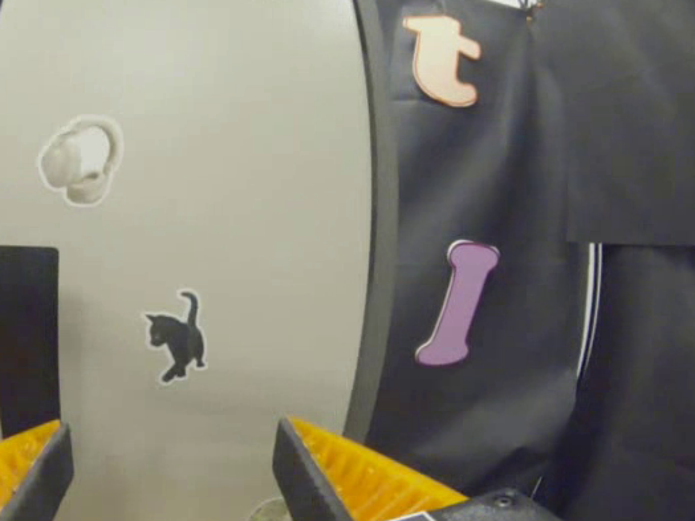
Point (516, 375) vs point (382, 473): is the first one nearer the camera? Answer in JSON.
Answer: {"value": false}
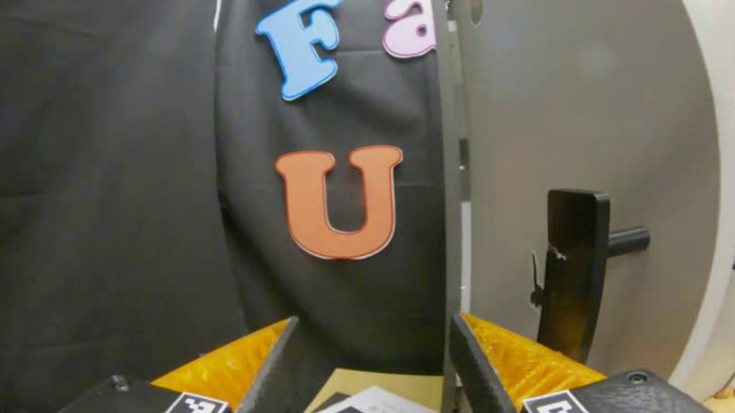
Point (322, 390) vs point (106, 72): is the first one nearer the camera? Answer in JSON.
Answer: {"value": false}
